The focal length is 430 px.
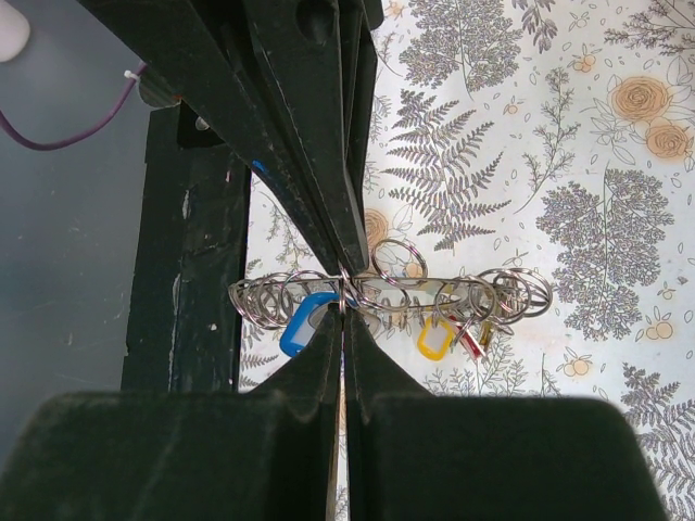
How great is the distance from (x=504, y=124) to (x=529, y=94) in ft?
0.107

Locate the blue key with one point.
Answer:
(299, 321)

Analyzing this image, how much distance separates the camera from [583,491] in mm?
30

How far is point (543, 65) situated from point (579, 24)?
0.047 metres

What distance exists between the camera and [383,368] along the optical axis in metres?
0.092

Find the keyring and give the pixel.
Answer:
[436,284]

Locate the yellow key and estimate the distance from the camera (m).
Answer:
[437, 340], 0.329 m

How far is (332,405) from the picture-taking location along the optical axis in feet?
0.234

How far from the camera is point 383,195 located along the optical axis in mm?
370

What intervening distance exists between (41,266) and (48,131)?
0.576ft

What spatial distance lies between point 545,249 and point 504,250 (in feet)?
0.098

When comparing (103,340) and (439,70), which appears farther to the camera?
(103,340)

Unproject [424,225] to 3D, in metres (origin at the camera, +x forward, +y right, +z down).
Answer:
(0.354, 0.063, -0.033)

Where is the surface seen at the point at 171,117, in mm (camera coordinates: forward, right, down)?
(462, -193, -161)

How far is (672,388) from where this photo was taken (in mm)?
280

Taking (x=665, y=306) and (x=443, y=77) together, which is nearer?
(x=665, y=306)

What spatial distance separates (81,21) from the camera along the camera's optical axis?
0.553 meters

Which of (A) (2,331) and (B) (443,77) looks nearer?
(B) (443,77)

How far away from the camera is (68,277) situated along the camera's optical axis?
454 millimetres

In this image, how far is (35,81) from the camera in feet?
1.805
